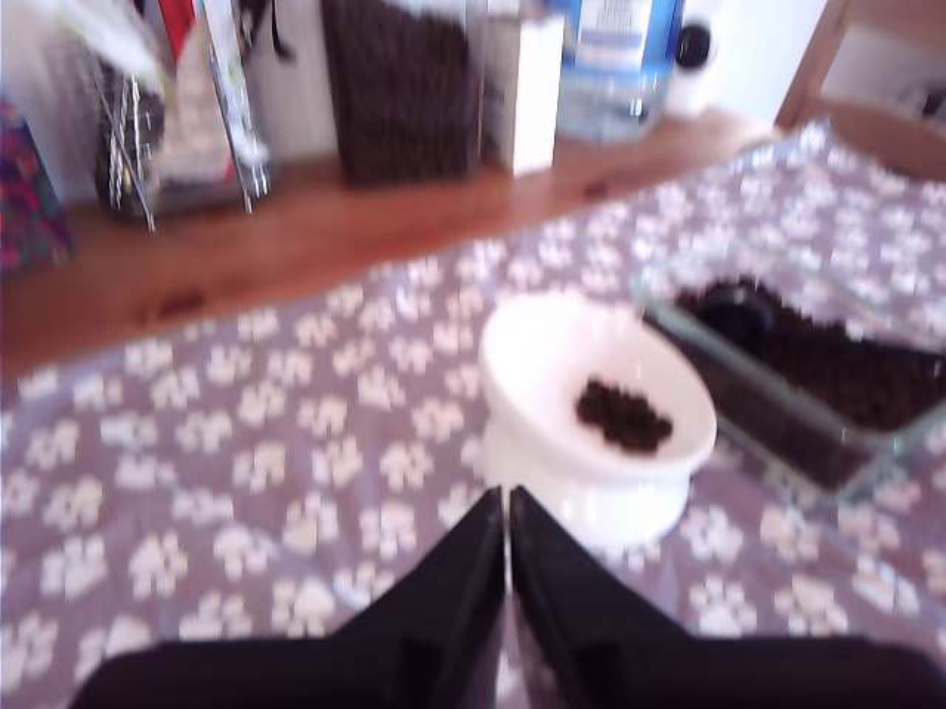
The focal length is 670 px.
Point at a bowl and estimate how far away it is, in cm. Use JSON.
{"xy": [591, 421], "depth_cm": 36.8}
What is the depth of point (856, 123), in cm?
83.3
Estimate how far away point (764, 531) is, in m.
0.36
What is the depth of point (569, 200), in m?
0.67
